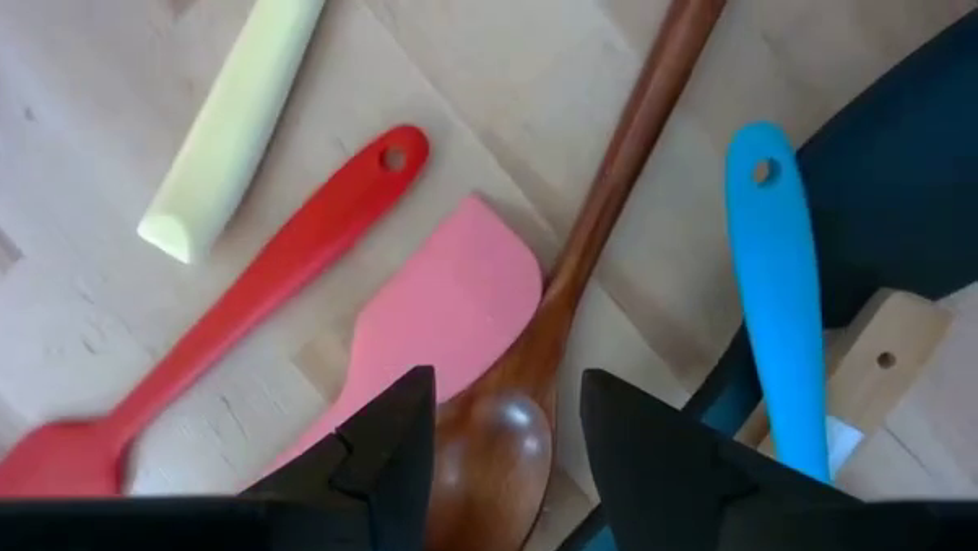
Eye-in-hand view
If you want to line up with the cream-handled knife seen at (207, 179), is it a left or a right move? left
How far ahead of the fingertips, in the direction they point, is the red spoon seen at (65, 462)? about 4.8 cm
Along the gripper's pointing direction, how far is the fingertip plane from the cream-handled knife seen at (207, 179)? about 5.0 cm
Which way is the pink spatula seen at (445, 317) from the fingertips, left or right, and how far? left by 1.5 cm
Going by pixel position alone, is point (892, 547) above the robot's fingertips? no
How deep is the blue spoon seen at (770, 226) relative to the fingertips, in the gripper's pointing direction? about 1.6 cm
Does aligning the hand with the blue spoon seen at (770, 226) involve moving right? yes
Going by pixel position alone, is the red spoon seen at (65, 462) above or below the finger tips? below
